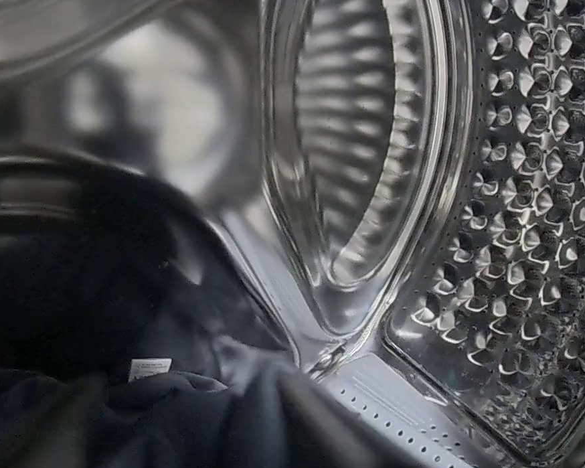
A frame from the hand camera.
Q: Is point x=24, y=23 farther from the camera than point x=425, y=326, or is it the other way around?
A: Point x=425, y=326.
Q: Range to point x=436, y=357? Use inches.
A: Around 10.7 inches.
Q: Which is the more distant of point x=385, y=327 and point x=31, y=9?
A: Point x=385, y=327.
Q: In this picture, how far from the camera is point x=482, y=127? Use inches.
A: Around 10.6 inches.
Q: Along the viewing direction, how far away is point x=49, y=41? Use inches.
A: Around 4.1 inches.
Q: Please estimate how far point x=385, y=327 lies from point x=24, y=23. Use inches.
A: Around 12.9 inches.
